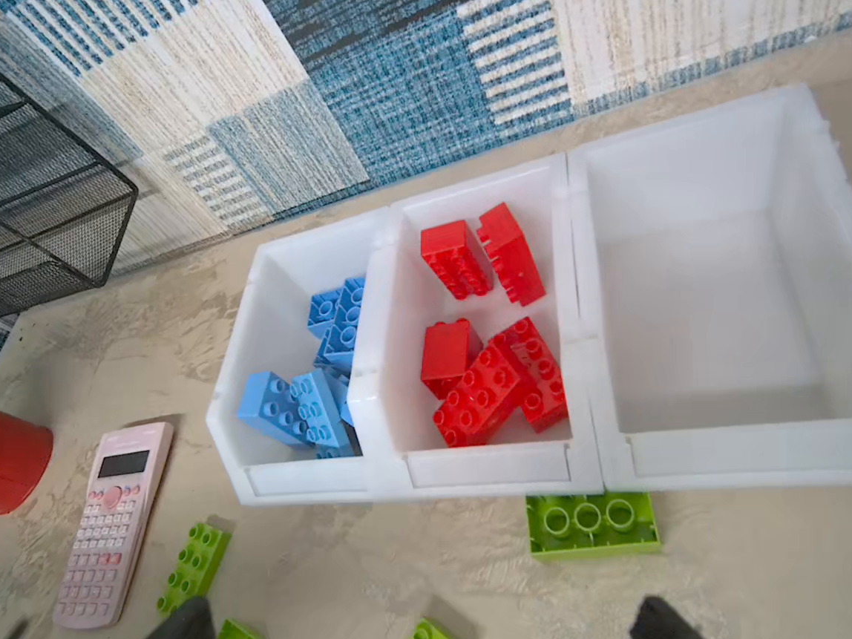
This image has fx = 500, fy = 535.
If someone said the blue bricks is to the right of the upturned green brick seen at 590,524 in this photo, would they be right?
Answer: no
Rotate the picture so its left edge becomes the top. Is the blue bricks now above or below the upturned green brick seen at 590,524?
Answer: above
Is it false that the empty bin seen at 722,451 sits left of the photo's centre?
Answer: yes
